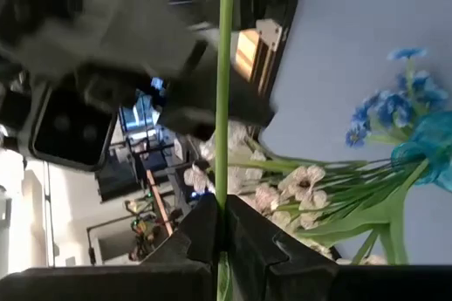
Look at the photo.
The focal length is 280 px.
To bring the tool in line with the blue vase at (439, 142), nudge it right.
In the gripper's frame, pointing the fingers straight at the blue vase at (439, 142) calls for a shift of 23 centimeters to the right and 2 centimeters down.
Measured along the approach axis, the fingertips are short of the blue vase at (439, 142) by 17 centimeters.
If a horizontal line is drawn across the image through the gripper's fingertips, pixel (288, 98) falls above it.
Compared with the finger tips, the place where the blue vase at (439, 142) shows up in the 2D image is higher.
